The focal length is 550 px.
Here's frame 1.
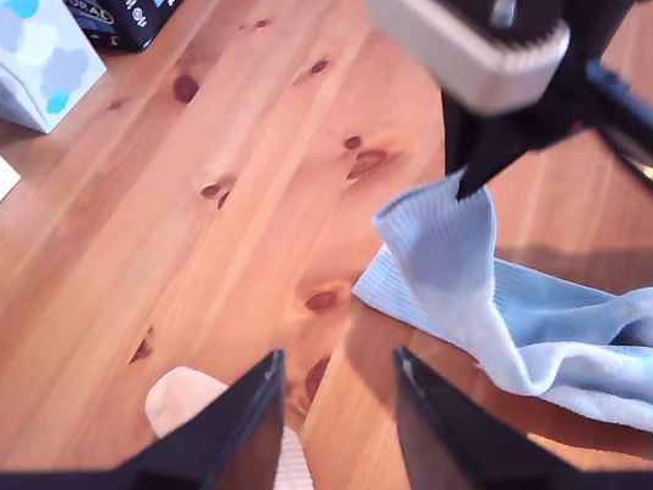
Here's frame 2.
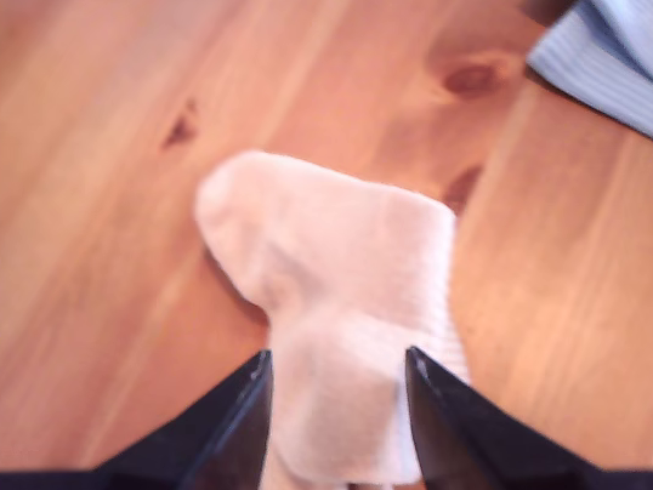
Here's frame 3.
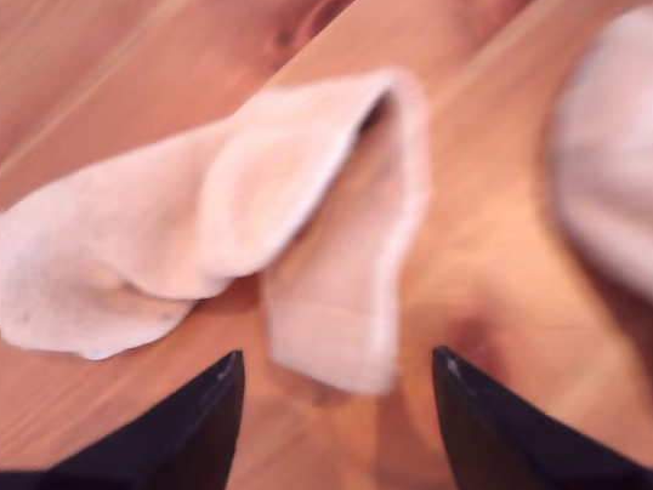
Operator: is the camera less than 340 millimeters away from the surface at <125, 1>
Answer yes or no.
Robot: Yes.
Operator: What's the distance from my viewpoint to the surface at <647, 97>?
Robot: About 151 millimeters.
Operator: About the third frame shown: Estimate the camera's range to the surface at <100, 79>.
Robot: About 185 millimeters.
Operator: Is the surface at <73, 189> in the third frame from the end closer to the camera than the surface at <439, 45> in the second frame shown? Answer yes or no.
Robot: No.
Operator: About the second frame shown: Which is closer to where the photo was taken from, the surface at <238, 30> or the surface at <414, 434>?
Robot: The surface at <414, 434>.
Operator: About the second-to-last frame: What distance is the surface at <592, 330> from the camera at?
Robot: About 206 millimeters.
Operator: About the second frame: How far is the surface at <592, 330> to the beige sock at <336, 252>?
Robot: About 112 millimeters.
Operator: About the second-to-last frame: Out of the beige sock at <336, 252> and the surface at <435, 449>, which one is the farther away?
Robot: The beige sock at <336, 252>.
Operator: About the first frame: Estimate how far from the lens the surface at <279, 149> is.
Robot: About 478 millimeters.
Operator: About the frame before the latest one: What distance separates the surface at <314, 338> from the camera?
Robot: About 142 millimeters.
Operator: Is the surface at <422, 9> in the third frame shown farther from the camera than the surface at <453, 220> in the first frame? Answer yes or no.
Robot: No.
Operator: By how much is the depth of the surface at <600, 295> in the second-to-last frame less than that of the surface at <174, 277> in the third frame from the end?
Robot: 218 millimeters.
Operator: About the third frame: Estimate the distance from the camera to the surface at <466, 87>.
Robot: About 161 millimeters.
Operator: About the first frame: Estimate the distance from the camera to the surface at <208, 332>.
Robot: About 396 millimeters.
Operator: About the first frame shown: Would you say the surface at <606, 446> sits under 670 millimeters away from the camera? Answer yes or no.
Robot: Yes.
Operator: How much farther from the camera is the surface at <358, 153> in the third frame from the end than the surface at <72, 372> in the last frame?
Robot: 287 millimeters.
